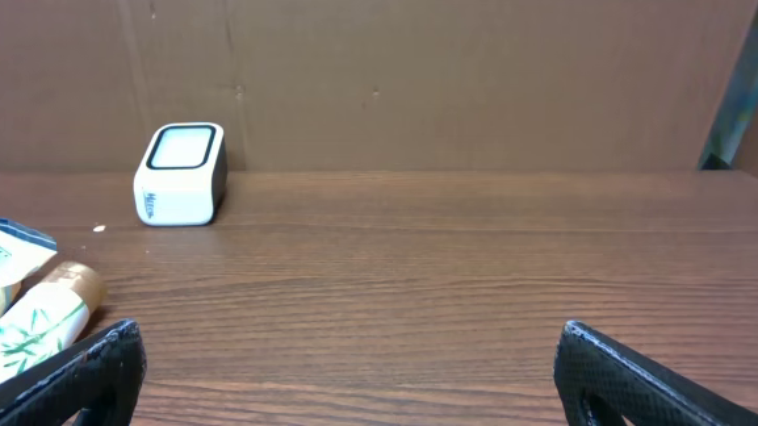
Relative to the end effector, the white barcode scanner falls on the left.
In this image, the depth of the white barcode scanner is roughly 492mm.
